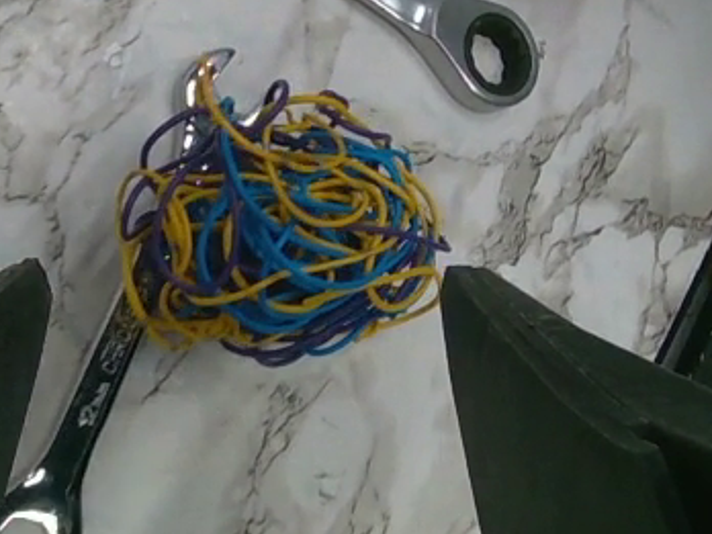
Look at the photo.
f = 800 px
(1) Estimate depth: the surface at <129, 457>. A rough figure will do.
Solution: 21 cm
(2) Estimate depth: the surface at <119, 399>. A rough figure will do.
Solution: 21 cm
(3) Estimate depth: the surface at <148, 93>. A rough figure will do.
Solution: 22 cm
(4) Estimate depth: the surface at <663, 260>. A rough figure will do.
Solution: 32 cm
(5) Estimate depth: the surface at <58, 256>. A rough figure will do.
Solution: 21 cm
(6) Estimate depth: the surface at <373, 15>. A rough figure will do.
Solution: 26 cm
